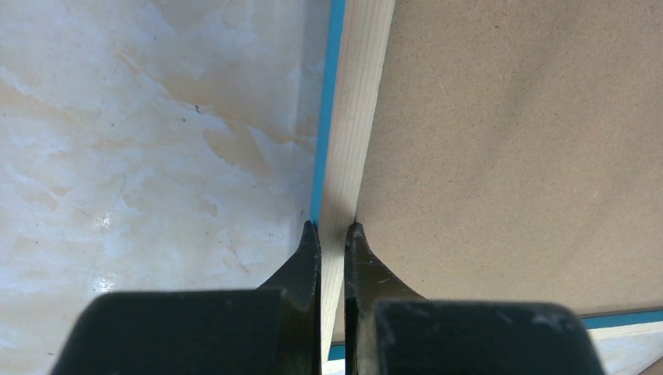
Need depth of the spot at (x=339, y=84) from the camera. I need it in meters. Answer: 0.11 meters
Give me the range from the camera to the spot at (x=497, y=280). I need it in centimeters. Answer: 20 centimeters
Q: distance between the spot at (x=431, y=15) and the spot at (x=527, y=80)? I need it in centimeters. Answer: 5 centimeters
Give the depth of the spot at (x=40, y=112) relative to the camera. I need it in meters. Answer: 0.11 meters
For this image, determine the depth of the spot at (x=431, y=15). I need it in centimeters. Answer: 11 centimeters
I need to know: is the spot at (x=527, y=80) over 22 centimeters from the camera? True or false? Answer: false
